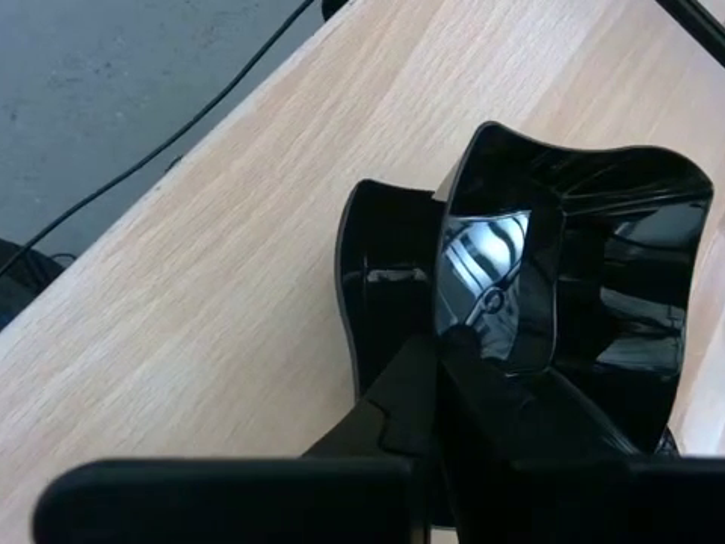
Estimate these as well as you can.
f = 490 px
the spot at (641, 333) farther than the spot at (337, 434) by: 2.5 inches.
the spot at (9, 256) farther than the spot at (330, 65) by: 16.9 inches.
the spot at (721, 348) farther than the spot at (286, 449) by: 9.4 inches.
